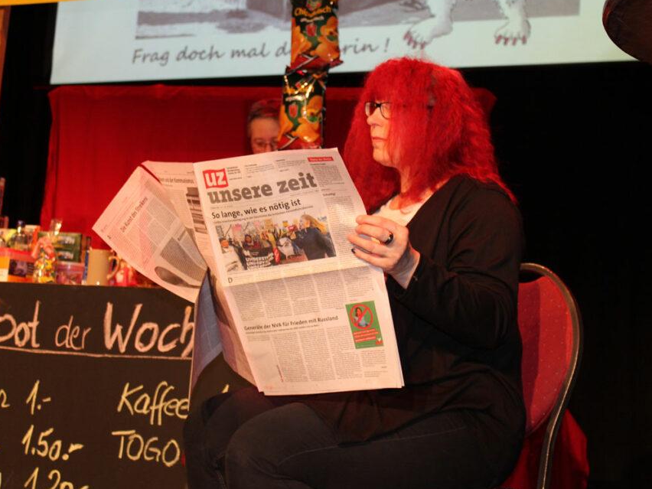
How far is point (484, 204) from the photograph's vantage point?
126 centimetres

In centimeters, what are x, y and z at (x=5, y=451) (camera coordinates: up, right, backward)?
(-49, -76, -192)

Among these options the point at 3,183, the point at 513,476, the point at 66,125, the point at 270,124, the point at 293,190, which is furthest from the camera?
the point at 66,125

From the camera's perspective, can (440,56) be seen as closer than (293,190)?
No

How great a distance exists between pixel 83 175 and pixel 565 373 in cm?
280

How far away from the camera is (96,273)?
6.99 feet

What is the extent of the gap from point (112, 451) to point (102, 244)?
1.76 meters

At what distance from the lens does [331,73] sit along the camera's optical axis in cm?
372

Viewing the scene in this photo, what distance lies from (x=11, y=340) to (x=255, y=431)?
1.02 metres

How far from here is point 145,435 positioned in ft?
6.04

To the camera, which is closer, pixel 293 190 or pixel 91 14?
pixel 293 190

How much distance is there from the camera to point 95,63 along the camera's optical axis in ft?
13.1

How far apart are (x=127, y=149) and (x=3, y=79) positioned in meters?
1.13

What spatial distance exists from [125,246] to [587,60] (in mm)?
2304

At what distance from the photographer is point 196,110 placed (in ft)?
11.6

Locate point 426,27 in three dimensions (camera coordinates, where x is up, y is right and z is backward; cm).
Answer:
(90, 42, -338)

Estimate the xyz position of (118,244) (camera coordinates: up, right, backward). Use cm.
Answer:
(0, -40, -155)

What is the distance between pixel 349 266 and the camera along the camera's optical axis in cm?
113

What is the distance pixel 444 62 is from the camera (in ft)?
11.1

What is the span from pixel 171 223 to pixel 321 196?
482 mm

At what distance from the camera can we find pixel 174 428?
1.84m

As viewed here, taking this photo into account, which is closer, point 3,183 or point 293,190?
point 293,190

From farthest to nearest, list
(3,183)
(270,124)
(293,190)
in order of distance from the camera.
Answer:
(270,124), (3,183), (293,190)
